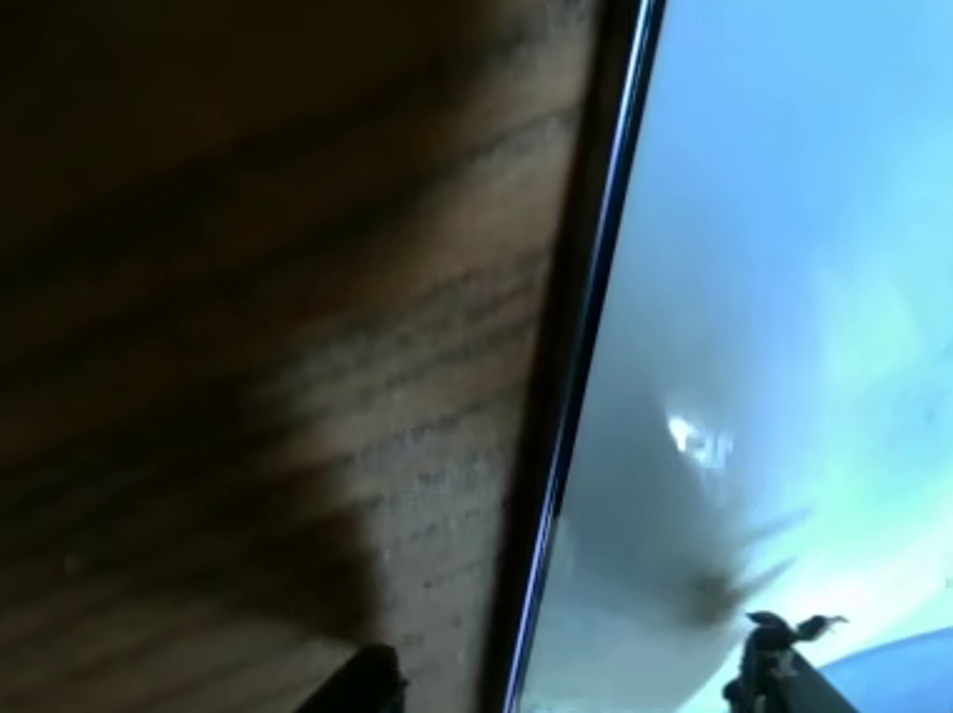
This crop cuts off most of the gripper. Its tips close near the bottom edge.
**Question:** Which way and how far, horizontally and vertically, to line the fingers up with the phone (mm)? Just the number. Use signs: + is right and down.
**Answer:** [38, -60]

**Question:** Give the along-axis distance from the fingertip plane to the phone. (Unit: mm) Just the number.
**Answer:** 10

